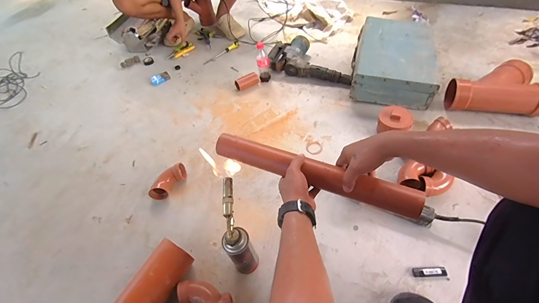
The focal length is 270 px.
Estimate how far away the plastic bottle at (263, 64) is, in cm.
123.4
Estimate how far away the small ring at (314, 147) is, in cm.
99.9
